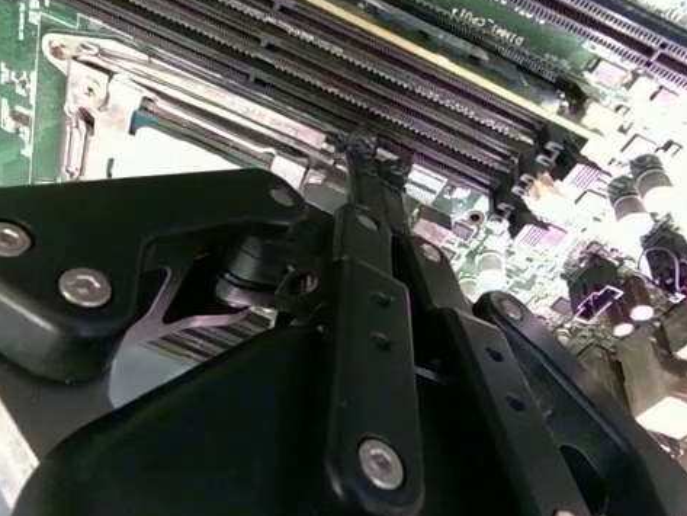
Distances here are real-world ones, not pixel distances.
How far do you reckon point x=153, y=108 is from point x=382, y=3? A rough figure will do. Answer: approx. 7 cm
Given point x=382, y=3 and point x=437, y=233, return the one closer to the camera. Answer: point x=382, y=3
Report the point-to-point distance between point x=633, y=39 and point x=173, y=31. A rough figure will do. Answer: approx. 11 cm
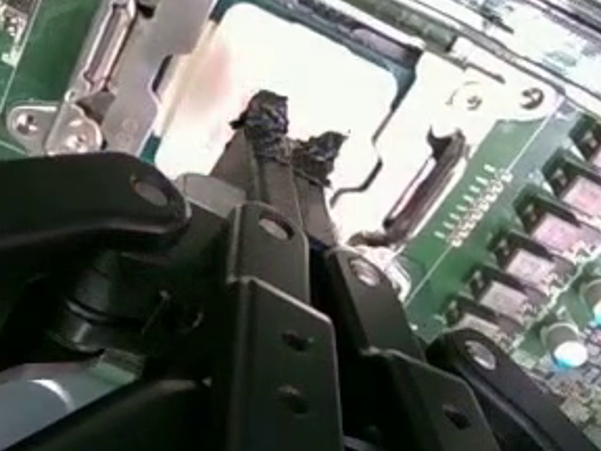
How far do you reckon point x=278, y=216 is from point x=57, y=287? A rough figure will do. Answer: approx. 4 cm
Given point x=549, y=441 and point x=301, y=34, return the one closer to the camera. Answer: point x=549, y=441
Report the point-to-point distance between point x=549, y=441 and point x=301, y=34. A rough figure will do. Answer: approx. 9 cm
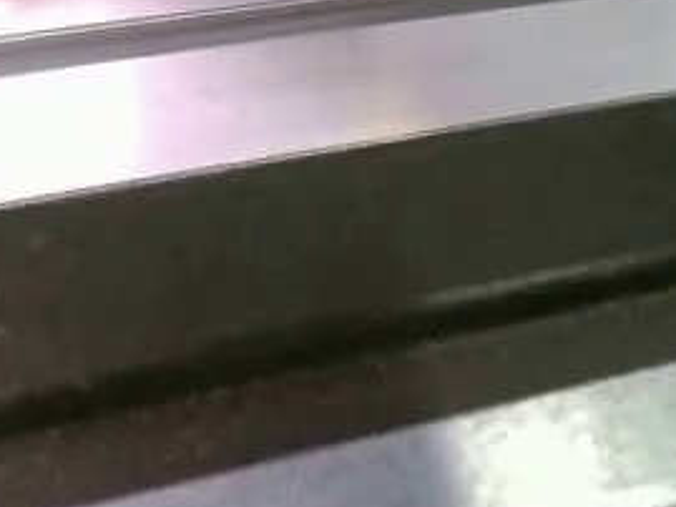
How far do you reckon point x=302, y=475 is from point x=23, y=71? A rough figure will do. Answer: approx. 21 cm
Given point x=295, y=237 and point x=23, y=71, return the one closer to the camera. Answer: point x=295, y=237
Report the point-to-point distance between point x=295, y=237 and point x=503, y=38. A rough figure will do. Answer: approx. 23 cm
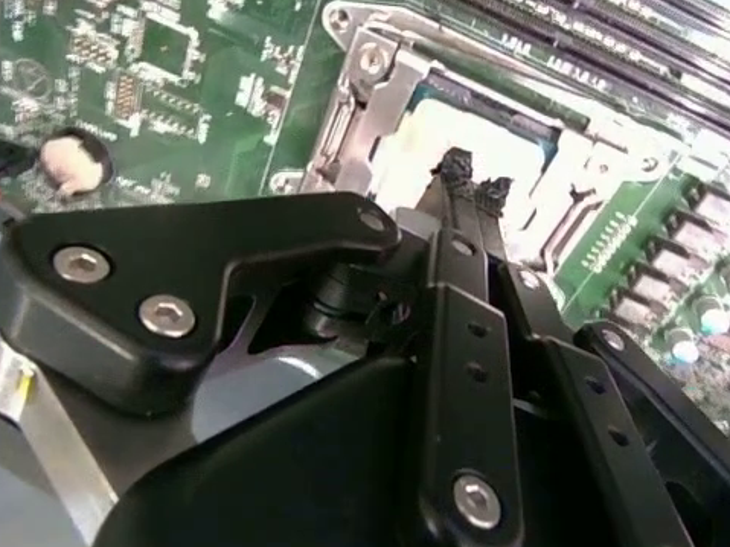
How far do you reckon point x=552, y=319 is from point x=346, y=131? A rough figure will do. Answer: approx. 9 cm
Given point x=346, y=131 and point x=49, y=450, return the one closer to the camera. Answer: point x=49, y=450
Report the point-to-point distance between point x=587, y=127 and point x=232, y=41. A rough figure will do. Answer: approx. 10 cm
